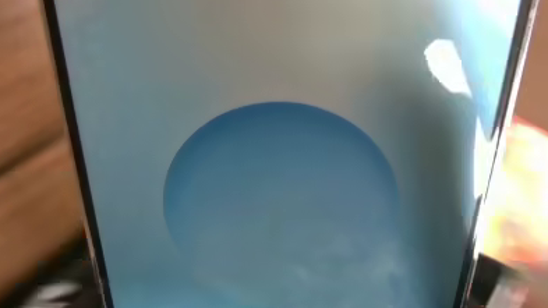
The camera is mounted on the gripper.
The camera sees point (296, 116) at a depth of 0.08 m.
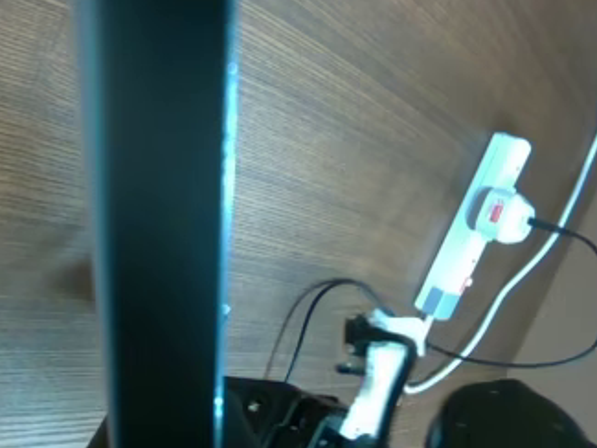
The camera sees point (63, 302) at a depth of 0.33 m.
